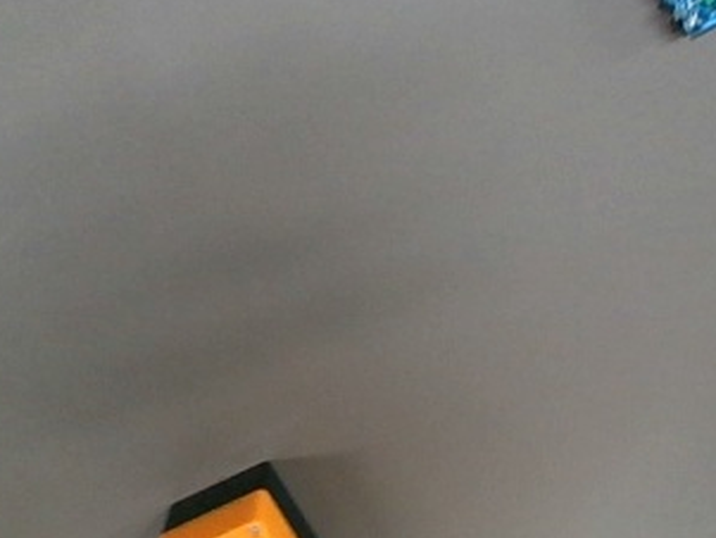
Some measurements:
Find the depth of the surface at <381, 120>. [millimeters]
491
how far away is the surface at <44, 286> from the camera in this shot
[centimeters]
52.4
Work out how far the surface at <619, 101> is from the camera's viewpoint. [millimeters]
487
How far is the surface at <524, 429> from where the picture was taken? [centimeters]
55.3
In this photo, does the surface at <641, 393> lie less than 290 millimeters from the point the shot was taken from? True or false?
false
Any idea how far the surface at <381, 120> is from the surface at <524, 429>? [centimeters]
20.6
